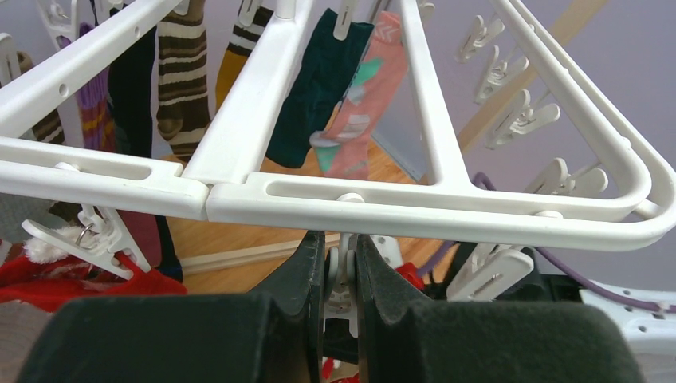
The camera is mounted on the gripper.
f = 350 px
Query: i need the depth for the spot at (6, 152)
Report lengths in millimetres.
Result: Looks like 118mm.
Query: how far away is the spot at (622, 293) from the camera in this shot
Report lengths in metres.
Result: Maybe 0.321m.
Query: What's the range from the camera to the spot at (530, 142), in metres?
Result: 0.690m or so.
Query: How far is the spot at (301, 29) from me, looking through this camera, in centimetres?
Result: It's 22.9cm away.
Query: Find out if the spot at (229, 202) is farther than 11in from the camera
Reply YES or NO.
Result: NO.
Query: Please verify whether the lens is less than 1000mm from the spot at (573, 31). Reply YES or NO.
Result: YES.
